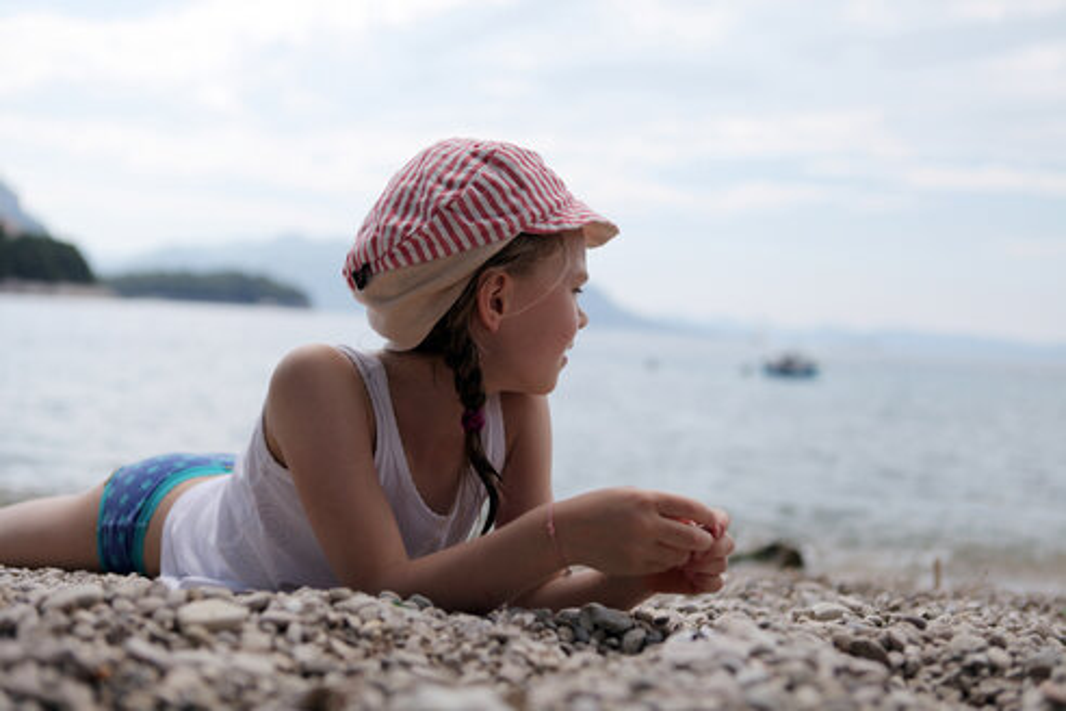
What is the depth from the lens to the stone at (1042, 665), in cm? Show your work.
Edge pixels: (1056, 647), (1029, 676)
Real span across the line of sight ≈ 11.0 cm
Apparent span = √((1056 − 1029)² + (676 − 647)²) = 40 px
Focal length ≈ 930 px
Distance = focal length × real span ÷ apparent span = 930 × 11.0 ÷ 40 = 255.8 cm
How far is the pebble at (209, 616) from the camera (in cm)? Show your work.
Edge pixels: (177, 614), (250, 614)
Real span across the line of sight ≈ 17.8 cm
Apparent span = 250 − 177 = 73 px
Distance = focal length × real span ÷ apparent span = 930 × 17.8 ÷ 73 = 226.8 cm
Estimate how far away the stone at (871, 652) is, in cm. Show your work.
Edge pixels: (846, 646), (889, 658)
Real span across the line of sight ≈ 12.8 cm
Apparent span = √((889 − 846)² + (658 − 646)²) = 45 px
Distance = focal length × real span ÷ apparent span = 930 × 12.8 ÷ 45 = 264.5 cm
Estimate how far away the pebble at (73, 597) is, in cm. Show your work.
Edge pixels: (41, 604), (104, 592)
Real span across the line of sight ≈ 15.7 cm
Apparent span = √((104 − 41)² + (604 − 592)²) = 64 px
Distance = focal length × real span ÷ apparent span = 930 × 15.7 ÷ 64 = 228.1 cm
